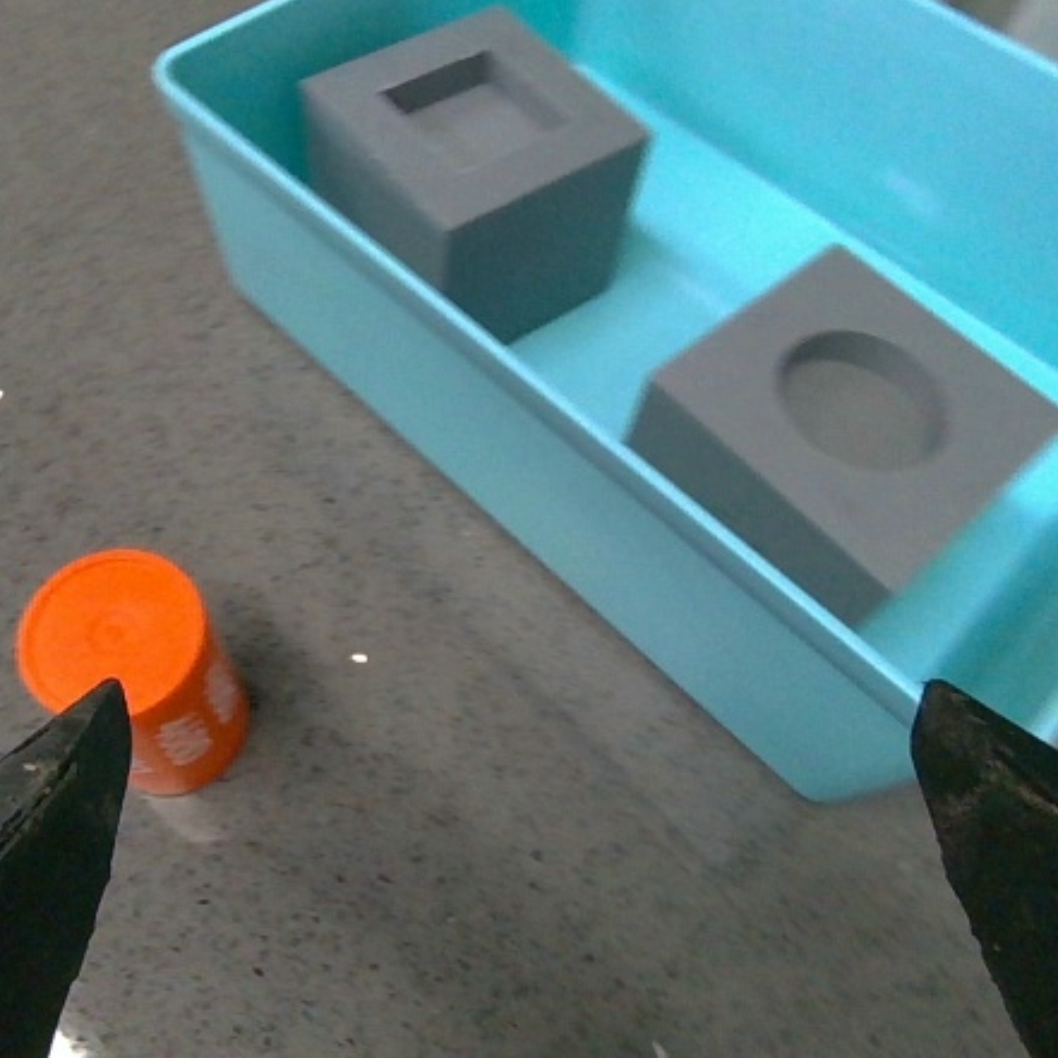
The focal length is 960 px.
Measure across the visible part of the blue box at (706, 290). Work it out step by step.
Physical size ≈ 24.8 cm
Edges: (500, 520), (954, 16)
Size in the image = √((954 - 500)² + (520 - 16)²) = 678 px
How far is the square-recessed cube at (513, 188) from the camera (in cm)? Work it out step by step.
Physical size ≈ 12.6 cm
Edges: (363, 57), (611, 273)
Size in the image = √((611 - 363)² + (273 - 57)²) = 329 px
Distance = focal length × physical size / size in the image = 960 × 12.6 / 329 = 36.8 cm
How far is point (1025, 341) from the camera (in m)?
0.39
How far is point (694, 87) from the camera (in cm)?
44.1
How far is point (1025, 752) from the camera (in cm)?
8.4
